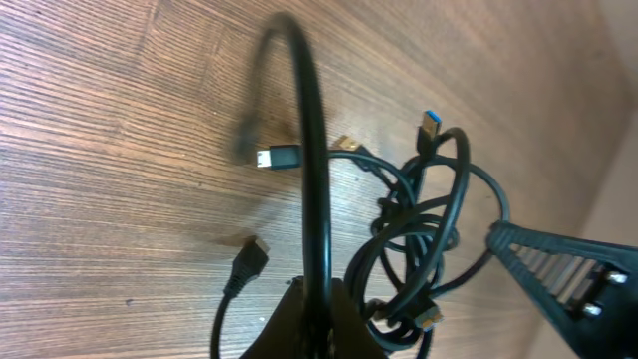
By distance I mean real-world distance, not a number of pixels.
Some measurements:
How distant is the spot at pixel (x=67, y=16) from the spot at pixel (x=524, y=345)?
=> ~36.6 inches
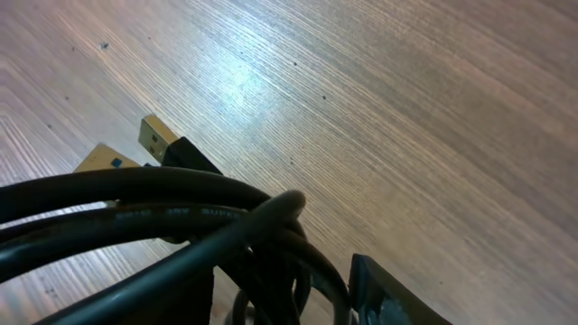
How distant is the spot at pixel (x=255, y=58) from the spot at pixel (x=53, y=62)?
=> ~9.8 inches
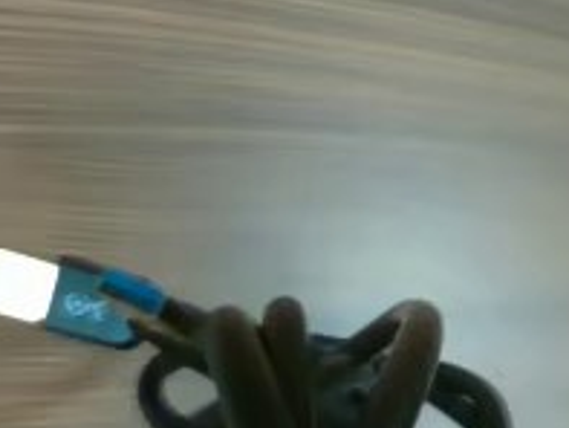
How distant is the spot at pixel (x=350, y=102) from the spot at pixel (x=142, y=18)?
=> ~2.8 inches
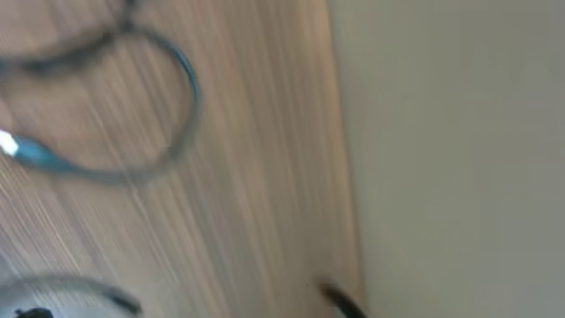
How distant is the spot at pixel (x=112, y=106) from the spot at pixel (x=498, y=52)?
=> ~13.0 inches
